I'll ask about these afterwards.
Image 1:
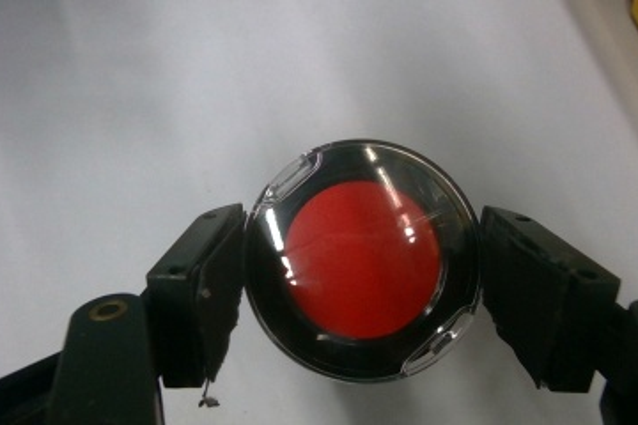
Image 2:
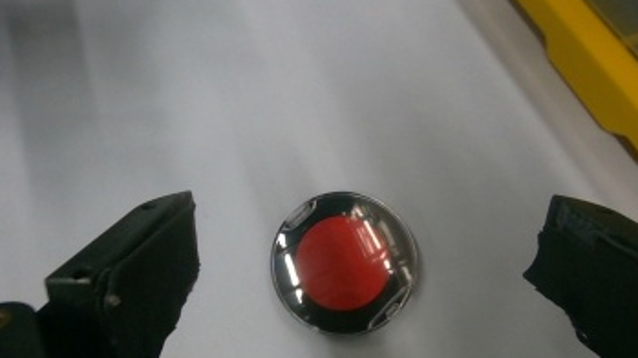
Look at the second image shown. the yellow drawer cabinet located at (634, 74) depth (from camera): 6.9 inches
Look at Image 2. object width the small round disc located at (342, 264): 2.4 inches
